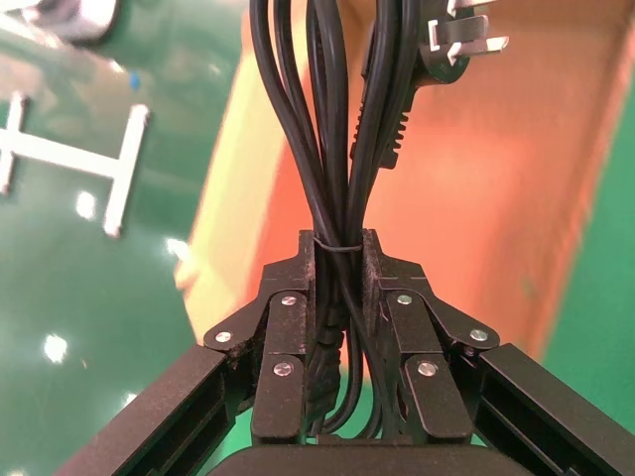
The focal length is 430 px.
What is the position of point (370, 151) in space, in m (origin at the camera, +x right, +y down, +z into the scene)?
(0.017, -0.027, 0.137)

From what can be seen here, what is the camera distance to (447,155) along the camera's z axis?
0.27 meters

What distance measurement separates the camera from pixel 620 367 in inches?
8.74

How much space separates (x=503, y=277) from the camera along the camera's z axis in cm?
25.0

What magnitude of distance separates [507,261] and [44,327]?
58.1 cm

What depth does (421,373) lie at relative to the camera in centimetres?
9.3

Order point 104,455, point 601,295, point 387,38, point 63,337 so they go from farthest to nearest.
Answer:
point 63,337
point 601,295
point 387,38
point 104,455

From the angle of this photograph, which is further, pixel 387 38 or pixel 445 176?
pixel 445 176

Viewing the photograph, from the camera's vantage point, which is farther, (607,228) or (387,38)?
(607,228)

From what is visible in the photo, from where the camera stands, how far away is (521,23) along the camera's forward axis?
0.26 meters

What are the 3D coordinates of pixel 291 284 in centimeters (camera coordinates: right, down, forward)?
(-0.8, 1.4, 12.7)

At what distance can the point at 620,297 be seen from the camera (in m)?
0.23

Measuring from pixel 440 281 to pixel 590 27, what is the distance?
0.16 meters

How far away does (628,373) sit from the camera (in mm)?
220

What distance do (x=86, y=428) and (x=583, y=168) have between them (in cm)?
55.7

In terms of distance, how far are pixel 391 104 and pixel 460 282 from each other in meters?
0.16

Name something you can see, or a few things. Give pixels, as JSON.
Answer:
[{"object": "thick black coiled data cable", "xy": [327, 129]}]

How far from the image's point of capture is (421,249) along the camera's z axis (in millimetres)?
277
